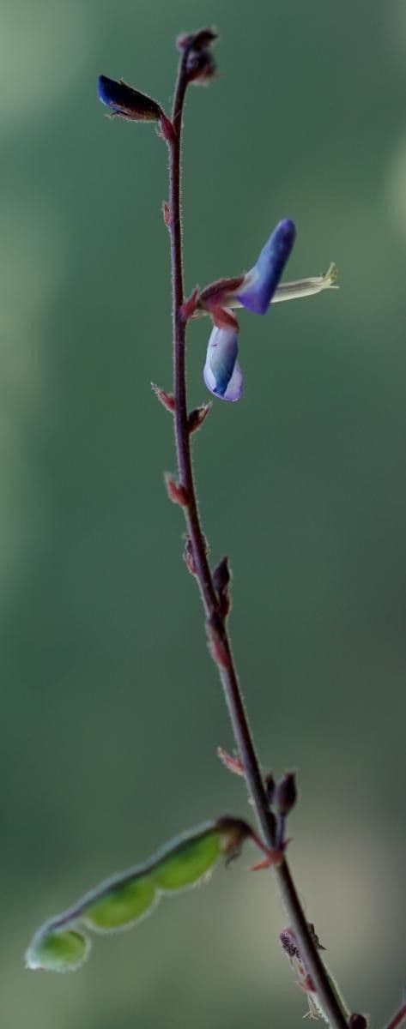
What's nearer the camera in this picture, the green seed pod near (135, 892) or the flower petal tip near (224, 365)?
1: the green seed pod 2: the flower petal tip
1
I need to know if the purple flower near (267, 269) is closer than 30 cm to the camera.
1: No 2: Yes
2
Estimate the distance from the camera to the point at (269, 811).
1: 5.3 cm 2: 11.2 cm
2
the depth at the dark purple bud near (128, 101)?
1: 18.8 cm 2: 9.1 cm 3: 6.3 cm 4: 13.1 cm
4
